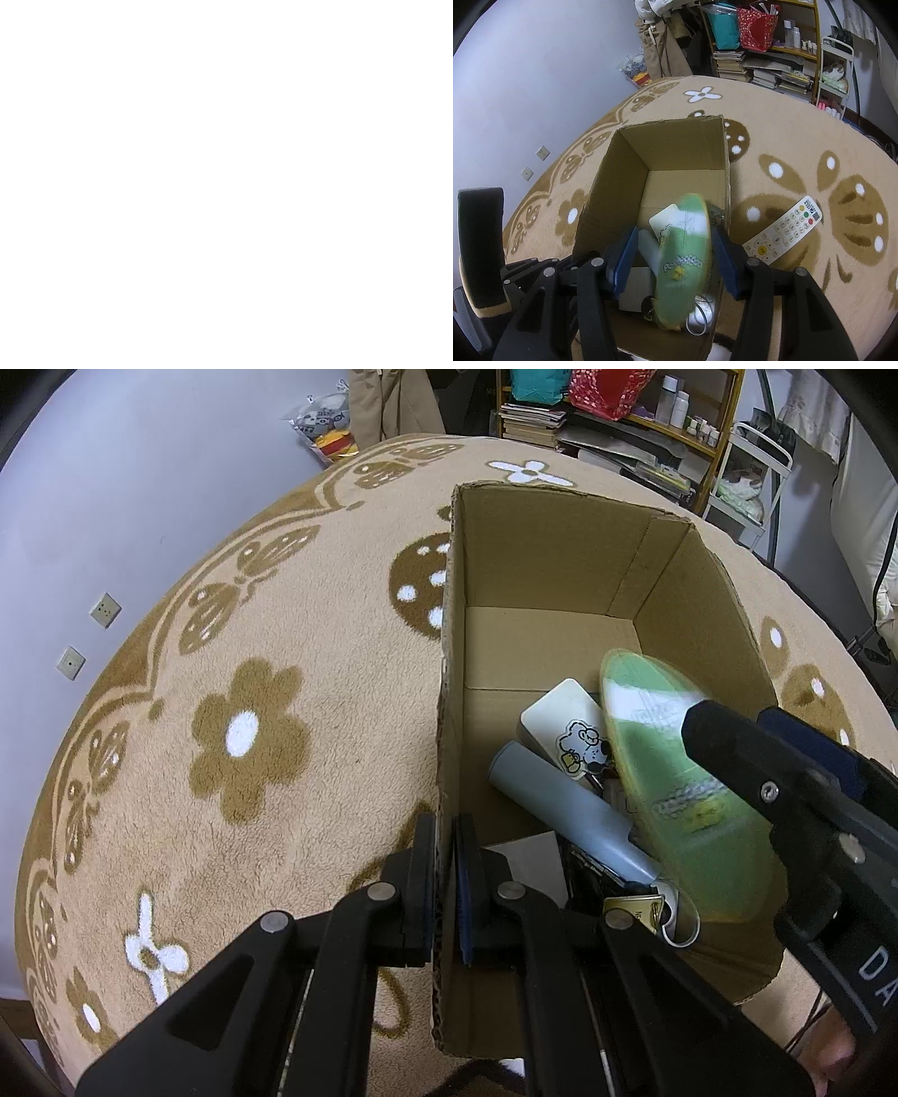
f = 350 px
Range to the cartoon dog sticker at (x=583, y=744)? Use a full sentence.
The camera depth at the cartoon dog sticker at (x=583, y=744) is 0.179 metres.
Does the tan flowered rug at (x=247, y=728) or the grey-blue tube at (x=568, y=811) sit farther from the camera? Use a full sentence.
Measured from the camera, the farther of the tan flowered rug at (x=247, y=728) and the grey-blue tube at (x=568, y=811) is the tan flowered rug.
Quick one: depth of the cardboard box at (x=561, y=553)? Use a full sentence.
The distance from the camera to the cardboard box at (x=561, y=553) is 0.183 metres.
